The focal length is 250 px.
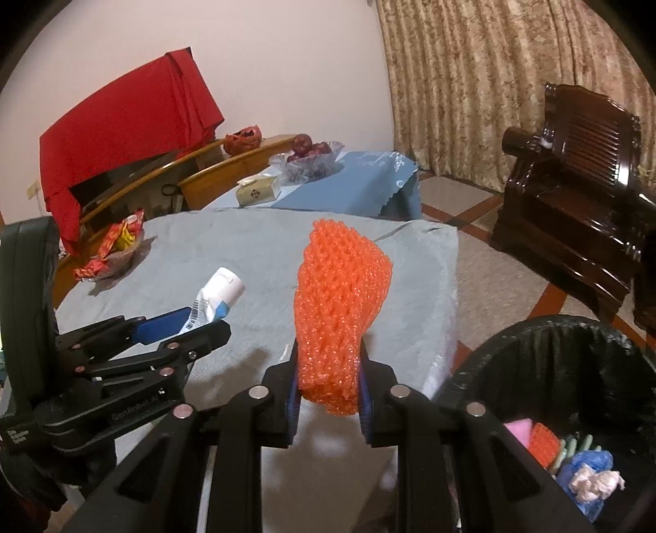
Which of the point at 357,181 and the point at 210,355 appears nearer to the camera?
the point at 210,355

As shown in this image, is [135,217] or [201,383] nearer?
[201,383]

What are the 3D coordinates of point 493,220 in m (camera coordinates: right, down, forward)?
(1.034, -0.369, 1.299)

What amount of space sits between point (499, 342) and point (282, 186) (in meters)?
0.757

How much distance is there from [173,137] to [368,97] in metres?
1.733

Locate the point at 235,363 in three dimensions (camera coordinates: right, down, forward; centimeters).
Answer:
(-11.2, 10.1, 28.0)

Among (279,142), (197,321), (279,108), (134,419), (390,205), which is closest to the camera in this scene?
(134,419)

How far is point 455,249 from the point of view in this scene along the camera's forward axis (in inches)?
14.08

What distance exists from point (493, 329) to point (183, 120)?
1.755 m

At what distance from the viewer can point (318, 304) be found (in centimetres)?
12.1

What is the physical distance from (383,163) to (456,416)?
2.911 feet

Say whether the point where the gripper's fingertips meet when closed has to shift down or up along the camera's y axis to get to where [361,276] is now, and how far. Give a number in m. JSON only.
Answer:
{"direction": "up", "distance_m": 0.039}

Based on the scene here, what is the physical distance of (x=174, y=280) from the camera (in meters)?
0.464

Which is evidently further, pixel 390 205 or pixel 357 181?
pixel 390 205

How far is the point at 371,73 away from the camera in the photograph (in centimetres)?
173.8

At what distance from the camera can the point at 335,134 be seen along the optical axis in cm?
192.5

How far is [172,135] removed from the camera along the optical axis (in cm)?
104.7

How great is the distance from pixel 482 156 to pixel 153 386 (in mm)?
2254

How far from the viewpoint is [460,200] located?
156.9 centimetres

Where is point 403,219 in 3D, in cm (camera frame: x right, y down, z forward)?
(33.4, -27.1, 106.9)

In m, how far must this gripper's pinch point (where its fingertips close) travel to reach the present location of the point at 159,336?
0.135

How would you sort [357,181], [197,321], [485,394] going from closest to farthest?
1. [197,321]
2. [485,394]
3. [357,181]

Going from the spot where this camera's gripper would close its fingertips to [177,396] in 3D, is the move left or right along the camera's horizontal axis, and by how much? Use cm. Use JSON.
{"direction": "left", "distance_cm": 7.0}

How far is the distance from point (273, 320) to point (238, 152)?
1368 mm

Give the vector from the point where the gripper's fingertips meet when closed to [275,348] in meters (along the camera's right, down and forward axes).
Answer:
(-0.064, 0.045, 0.159)

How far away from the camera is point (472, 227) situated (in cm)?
128.3

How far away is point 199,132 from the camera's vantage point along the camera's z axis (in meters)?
1.065
